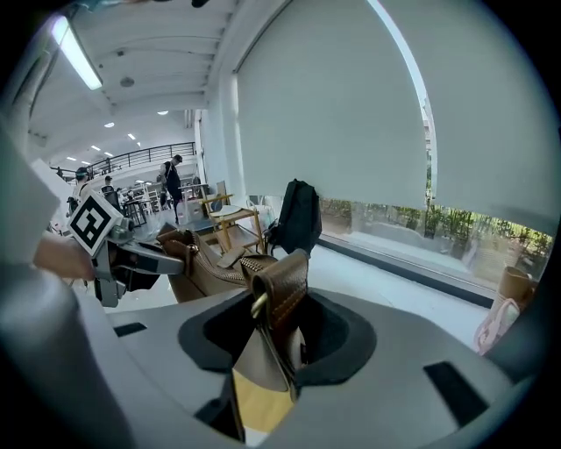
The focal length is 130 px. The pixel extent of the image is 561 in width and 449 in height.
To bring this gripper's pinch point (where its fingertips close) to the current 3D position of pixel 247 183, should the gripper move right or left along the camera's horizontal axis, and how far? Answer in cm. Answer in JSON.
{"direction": "left", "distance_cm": 40.7}

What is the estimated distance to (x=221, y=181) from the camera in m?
1.876

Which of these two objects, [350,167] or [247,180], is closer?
[350,167]

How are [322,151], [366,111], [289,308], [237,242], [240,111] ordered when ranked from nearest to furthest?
[289,308] < [366,111] < [322,151] < [237,242] < [240,111]

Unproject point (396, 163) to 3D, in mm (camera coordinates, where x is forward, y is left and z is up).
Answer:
(417, -473, 240)

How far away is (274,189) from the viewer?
1.138 metres

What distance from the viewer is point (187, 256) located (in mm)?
182

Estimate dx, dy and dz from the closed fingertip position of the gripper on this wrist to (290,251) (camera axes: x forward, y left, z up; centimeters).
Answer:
(74.4, -6.5, -13.9)

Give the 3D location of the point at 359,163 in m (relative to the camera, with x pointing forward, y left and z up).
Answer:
(0.544, -0.369, 0.276)

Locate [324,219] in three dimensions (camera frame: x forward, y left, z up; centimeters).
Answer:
(115.3, -38.6, 1.9)

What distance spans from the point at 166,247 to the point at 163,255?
0.032 m

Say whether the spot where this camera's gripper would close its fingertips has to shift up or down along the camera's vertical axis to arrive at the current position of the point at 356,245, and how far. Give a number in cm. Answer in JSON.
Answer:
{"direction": "down", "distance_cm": 10.6}

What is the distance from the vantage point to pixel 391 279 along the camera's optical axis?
52.1cm

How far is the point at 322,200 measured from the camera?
880 millimetres

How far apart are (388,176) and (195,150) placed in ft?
25.589

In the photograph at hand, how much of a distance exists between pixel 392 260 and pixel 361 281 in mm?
223

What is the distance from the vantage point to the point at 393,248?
70.0cm

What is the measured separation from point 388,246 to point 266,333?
0.985 meters

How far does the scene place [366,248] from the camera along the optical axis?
743mm

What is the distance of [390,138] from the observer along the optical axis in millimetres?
397

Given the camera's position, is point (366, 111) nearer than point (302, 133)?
Yes

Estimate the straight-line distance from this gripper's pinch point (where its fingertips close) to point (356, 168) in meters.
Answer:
0.666

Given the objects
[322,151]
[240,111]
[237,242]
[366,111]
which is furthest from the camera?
[240,111]

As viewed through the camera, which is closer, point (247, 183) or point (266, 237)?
point (266, 237)

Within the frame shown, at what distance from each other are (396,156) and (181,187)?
3.003m

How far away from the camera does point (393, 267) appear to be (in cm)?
54.9

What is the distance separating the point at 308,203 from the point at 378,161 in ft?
1.392
